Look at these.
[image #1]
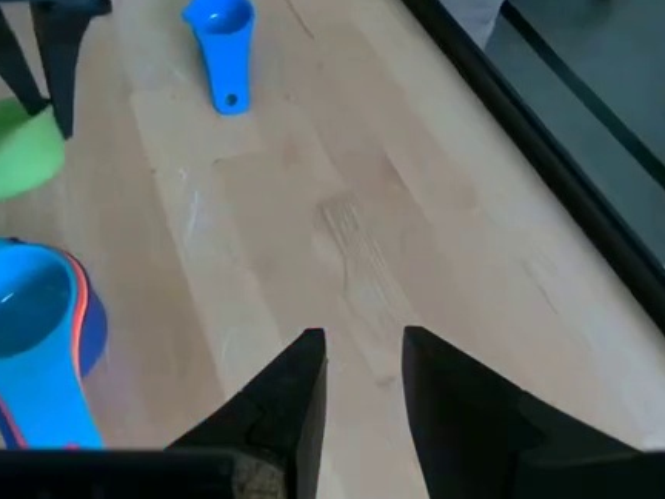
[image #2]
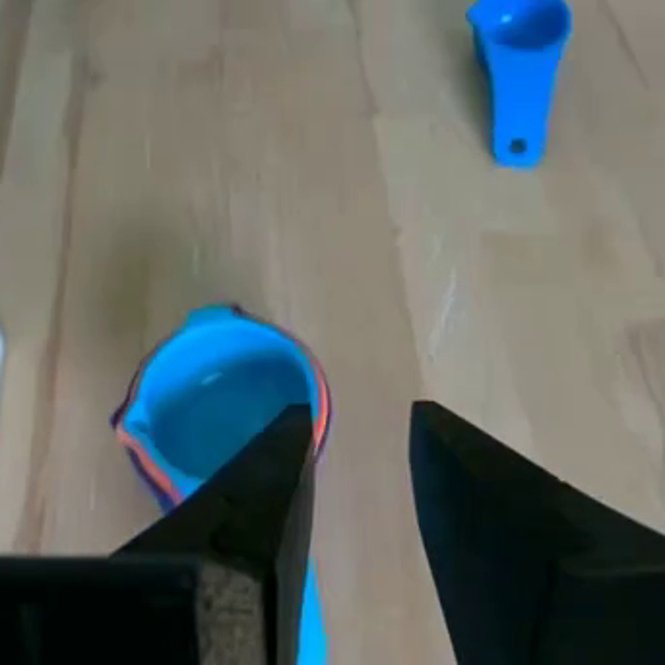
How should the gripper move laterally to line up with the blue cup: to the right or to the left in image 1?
Left.
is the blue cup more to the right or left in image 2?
Left.
